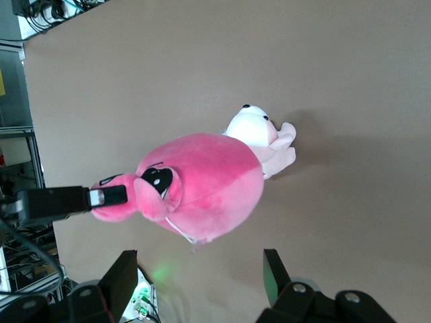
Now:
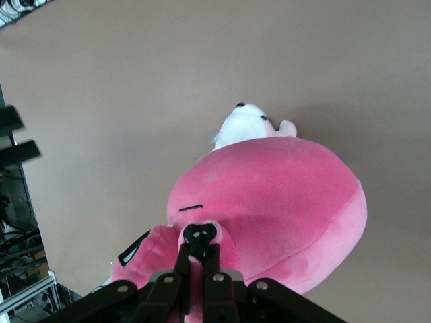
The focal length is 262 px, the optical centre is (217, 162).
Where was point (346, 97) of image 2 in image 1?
[340, 102]
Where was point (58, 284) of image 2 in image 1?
[66, 280]
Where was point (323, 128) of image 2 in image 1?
[320, 129]
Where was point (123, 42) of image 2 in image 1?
[143, 51]
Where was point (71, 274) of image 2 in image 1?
[81, 269]
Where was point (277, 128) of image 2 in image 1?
[278, 129]
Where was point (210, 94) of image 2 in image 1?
[220, 98]
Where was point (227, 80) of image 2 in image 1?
[235, 86]
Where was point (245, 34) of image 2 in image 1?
[252, 46]
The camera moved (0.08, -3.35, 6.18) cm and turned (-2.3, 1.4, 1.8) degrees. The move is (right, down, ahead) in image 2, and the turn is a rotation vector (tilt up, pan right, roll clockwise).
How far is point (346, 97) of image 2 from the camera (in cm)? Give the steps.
Same point in image 1: (340, 102)
Lens distortion: small
With the camera's turn undone = (340, 102) rotated by (2.3, -1.4, -1.8) degrees = (331, 88)
Shift in x = 331 - 346 = -15 px
Pixels from centre = 331 - 217 = 114 px
Depth = (focal length * move right - pixels from centre * move ahead) / shift = (262 * 0.08 - 114 * 6.18) / (-15) = (20.96 - 704.52) / (-15) = -683.56 / (-15) = 45.6 cm
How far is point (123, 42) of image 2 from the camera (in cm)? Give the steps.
Same point in image 1: (143, 51)
Lens distortion: small
With the camera's turn undone = (143, 51) rotated by (2.3, -1.4, -1.8) degrees = (131, 40)
Shift in x = 131 - 123 = 8 px, too small to triangulate
Depth by eye ≈ 71.4 cm
